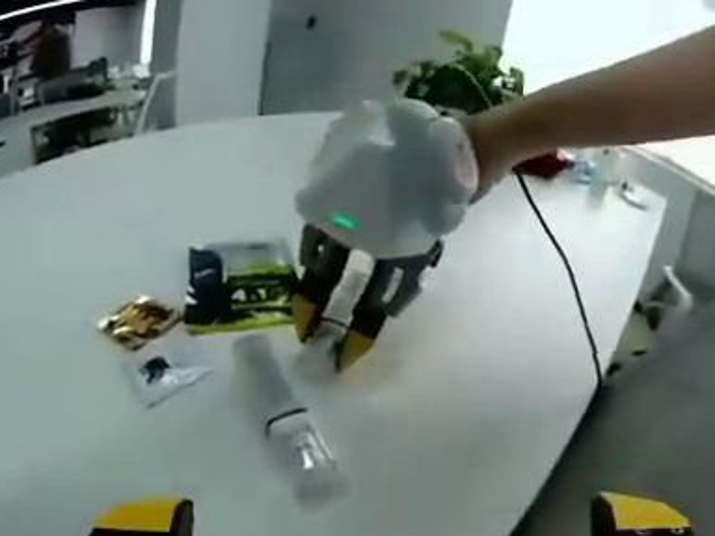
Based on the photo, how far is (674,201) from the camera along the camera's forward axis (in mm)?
1713

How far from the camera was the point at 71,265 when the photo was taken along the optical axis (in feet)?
1.30

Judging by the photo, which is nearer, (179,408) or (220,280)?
(179,408)

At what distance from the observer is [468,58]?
0.96 m

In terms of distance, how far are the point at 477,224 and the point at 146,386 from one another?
0.52 meters

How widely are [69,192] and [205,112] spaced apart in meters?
2.36

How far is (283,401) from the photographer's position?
0.24 m

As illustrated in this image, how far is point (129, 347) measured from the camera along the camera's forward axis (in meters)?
0.30

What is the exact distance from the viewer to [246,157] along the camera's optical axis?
0.80 metres

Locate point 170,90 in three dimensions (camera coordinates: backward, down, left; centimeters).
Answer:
(-238.8, -130.0, 133.0)

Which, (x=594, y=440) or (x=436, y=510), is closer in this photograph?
(x=436, y=510)

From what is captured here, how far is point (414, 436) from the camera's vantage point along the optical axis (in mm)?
256

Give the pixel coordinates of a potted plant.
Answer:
(464, 69)

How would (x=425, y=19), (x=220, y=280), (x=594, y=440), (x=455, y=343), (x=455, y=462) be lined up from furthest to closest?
1. (x=425, y=19)
2. (x=220, y=280)
3. (x=455, y=343)
4. (x=594, y=440)
5. (x=455, y=462)

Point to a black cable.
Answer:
(574, 285)

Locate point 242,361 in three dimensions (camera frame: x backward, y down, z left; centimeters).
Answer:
(-26.5, 6.4, 8.1)

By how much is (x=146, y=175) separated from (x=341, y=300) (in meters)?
0.54

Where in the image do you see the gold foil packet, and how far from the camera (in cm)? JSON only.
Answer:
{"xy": [138, 319], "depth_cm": 32.6}

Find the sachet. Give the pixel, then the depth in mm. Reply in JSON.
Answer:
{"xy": [162, 375], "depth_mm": 275}

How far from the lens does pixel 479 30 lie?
7.320ft
